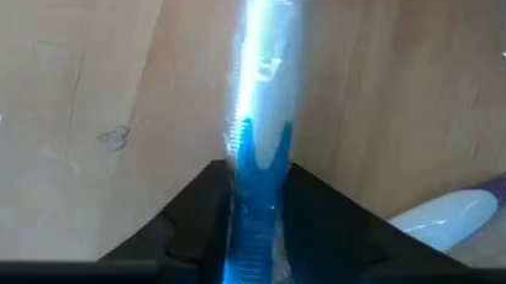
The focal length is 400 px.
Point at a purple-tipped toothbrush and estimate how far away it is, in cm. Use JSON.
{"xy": [462, 206], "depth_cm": 10.1}
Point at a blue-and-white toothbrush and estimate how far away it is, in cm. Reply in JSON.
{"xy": [265, 40], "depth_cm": 9.3}
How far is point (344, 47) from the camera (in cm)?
10.5
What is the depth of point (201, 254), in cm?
6.0
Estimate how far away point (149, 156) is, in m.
0.10
